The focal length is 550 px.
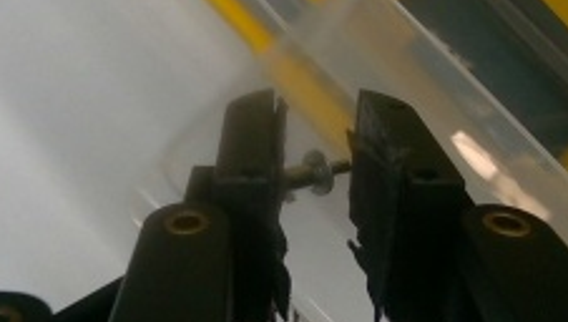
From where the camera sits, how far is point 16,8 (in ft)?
0.98

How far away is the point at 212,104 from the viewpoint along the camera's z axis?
1.014ft

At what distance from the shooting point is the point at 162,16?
1.030 ft

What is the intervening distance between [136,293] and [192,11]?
0.915 feet

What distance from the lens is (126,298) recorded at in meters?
0.06

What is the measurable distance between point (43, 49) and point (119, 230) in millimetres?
111

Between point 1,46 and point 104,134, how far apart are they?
0.08m

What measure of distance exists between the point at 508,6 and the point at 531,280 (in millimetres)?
186

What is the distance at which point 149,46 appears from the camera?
0.31 meters

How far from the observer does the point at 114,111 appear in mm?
305

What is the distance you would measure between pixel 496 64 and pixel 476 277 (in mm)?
193

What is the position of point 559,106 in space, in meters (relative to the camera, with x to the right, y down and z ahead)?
(0.122, -0.024, 0.246)

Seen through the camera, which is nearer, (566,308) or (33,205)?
(566,308)

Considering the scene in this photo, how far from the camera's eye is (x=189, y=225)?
2.95 inches

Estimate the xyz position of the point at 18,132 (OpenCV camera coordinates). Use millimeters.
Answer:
(-147, -16, 296)

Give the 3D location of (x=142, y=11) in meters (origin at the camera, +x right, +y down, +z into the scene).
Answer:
(-0.084, -0.088, 0.312)

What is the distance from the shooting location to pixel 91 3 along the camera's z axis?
0.31m

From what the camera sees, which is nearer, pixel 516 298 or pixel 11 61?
pixel 516 298

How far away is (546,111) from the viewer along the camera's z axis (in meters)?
0.25

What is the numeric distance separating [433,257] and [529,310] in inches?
0.83
